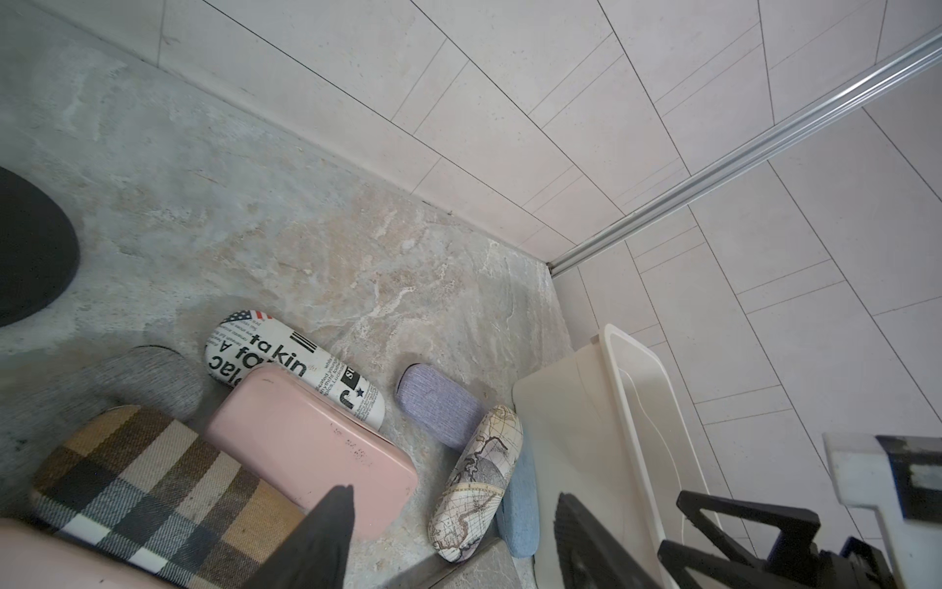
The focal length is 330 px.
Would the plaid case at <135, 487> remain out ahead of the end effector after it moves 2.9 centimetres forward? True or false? True.
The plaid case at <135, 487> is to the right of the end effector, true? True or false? False.
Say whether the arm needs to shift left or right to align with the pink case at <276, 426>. Left.
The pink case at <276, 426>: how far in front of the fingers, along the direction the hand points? Around 11.2 centimetres.
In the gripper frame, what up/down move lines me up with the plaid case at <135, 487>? Down 6.7 centimetres.
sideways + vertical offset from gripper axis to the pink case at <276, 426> Left 12.9 centimetres / down 8.7 centimetres.
